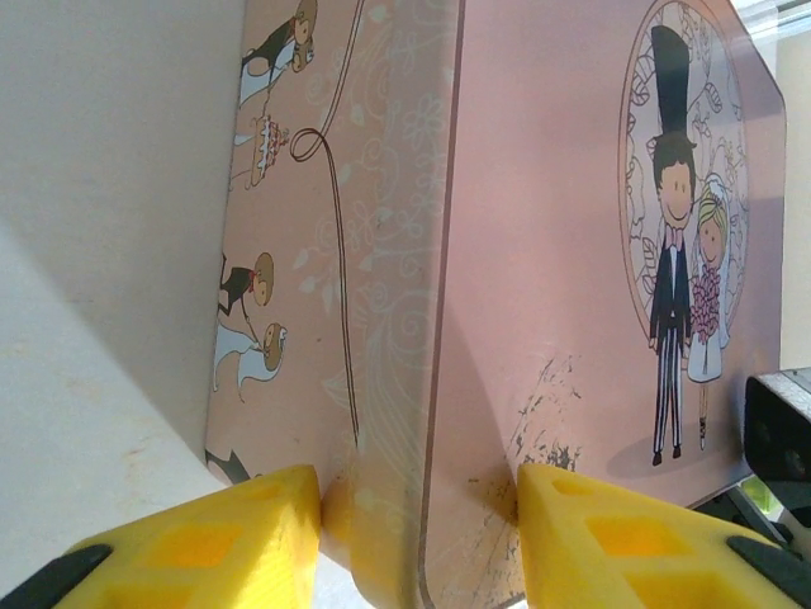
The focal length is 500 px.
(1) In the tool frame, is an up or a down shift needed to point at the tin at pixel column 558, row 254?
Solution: Shift up.
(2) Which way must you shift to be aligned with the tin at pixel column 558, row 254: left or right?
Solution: Right, no doubt.
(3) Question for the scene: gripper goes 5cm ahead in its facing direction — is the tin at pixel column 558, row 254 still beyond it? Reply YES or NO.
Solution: NO
